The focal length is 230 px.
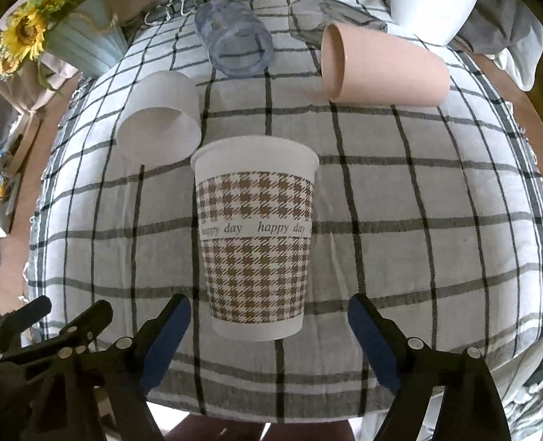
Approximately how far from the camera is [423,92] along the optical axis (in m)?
0.14

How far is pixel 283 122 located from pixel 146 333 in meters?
0.18

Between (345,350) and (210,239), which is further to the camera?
(345,350)

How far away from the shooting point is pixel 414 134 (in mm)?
166

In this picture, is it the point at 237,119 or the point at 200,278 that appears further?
the point at 237,119

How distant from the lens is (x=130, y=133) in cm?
14.1

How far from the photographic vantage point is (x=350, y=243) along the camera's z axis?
0.15 meters

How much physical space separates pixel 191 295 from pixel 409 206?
0.579 feet

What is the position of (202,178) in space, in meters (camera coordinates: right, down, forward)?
(-0.033, -0.021, 0.108)

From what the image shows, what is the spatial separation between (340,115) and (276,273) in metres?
0.15

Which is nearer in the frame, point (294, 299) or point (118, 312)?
point (294, 299)

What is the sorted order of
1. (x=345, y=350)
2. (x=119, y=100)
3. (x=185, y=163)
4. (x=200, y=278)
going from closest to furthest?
(x=345, y=350)
(x=200, y=278)
(x=185, y=163)
(x=119, y=100)

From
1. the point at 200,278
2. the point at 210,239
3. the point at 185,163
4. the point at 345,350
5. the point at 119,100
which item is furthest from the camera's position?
the point at 119,100

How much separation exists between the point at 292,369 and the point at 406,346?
0.311 ft

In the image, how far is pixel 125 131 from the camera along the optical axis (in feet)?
0.45

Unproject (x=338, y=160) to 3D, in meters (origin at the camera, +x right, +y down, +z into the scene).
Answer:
(0.051, -0.047, 0.167)

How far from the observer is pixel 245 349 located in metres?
0.14

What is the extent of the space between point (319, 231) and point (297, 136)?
0.08 m

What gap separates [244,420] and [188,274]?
124mm

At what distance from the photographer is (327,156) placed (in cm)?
16.9

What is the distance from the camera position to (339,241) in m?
0.15

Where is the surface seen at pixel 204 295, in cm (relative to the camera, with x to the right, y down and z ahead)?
(-4.8, 5.4, 15.4)

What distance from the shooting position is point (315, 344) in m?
0.14
